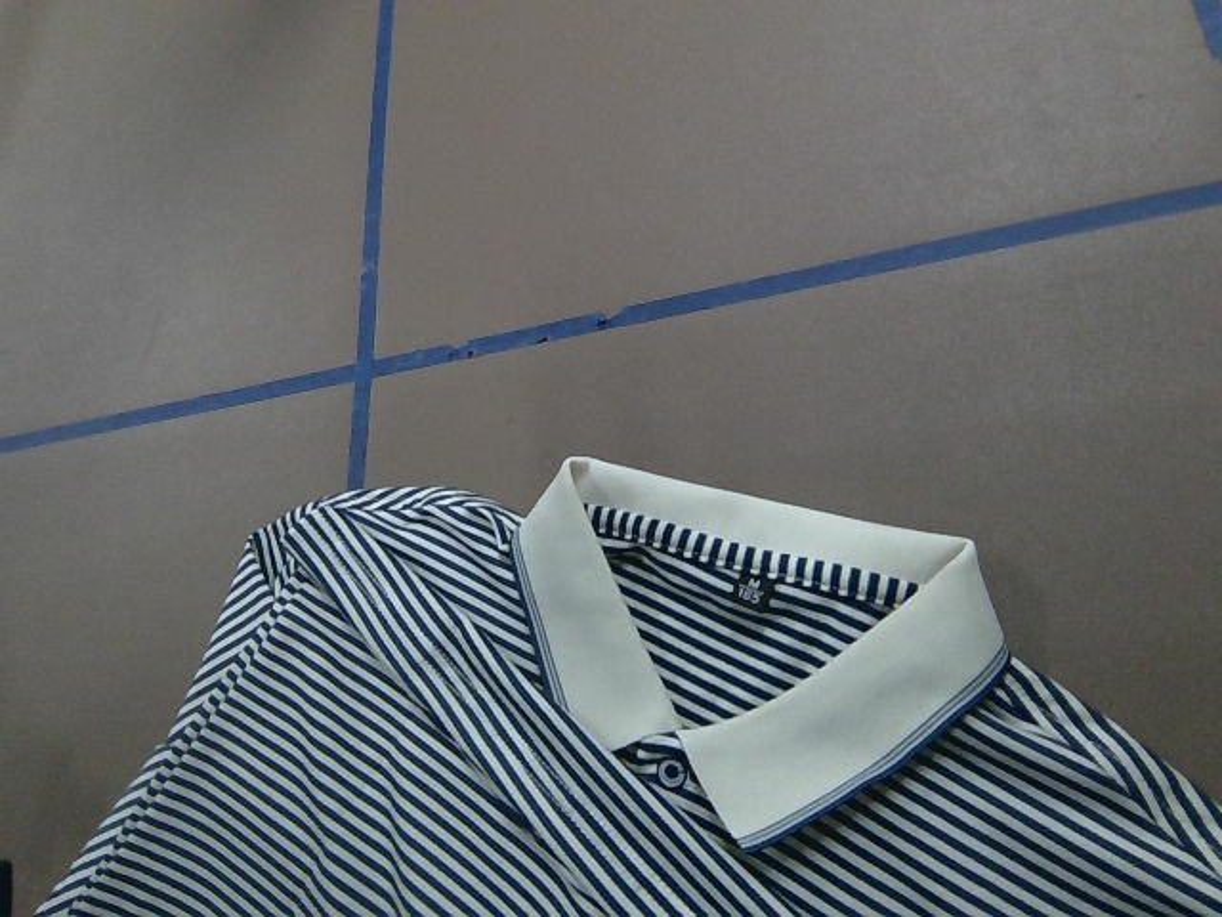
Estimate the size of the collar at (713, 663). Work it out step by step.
Real size: about 16.2 cm
Endpoints: (534, 625), (956, 715)
Apparent size = sqrt((956 - 534)^2 + (715 - 625)^2) = 431 px
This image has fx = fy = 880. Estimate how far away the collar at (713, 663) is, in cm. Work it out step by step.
Distance from the camera = focal length * real size / apparent size = 880 * 16.2 / 431 = 33.1 cm
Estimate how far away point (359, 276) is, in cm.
46.6
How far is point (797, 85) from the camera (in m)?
0.416
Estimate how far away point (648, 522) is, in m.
0.355
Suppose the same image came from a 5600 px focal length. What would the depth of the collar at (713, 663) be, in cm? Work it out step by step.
Distance from the camera = focal length * real size / apparent size = 5600 * 16.2 / 431 = 210.5 cm
